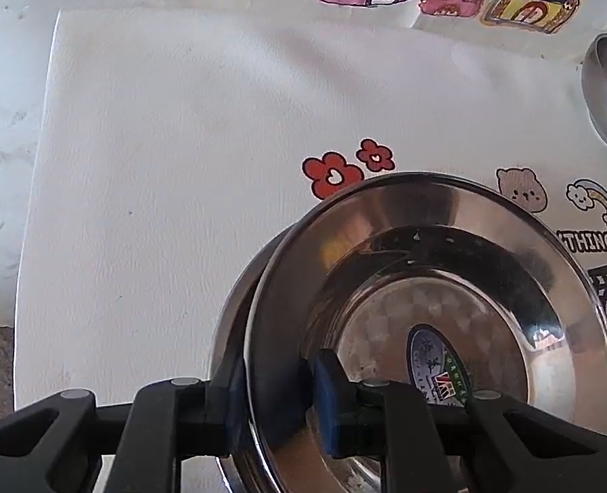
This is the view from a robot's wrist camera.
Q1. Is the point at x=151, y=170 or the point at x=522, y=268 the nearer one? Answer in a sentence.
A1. The point at x=522, y=268 is nearer.

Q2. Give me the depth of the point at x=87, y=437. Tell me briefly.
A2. 8.3 cm, roughly.

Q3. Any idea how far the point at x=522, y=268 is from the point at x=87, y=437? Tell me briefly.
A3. roughly 16.5 cm

